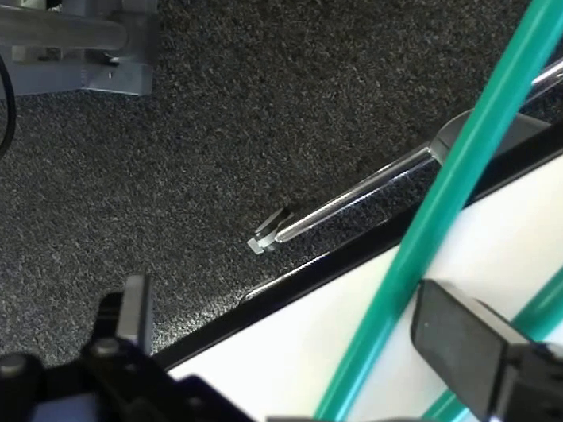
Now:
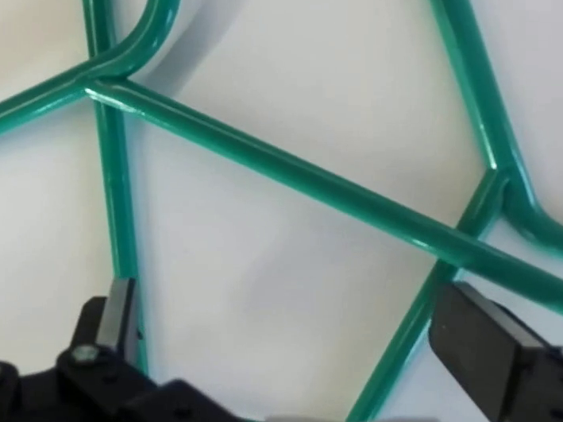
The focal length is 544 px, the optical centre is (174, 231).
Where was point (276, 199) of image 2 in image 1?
out of view
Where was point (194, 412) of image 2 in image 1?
on the gripper
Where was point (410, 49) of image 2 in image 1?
out of view
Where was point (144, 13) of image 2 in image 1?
out of view
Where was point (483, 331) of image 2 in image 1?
on the gripper
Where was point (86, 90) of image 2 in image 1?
out of view
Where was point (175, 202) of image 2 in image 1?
out of view
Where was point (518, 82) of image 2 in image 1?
out of view
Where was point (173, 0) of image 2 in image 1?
out of view
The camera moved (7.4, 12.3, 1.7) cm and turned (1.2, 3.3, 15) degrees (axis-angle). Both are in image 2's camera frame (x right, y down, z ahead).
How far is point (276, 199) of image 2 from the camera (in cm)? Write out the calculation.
Same point in image 1: out of view, so can't triangulate
Estimated depth ≈ 17.5 cm
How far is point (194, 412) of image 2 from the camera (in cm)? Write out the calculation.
Same point in image 1: it moves with the camera, so can't triangulate
Estimated depth ≈ 9.2 cm
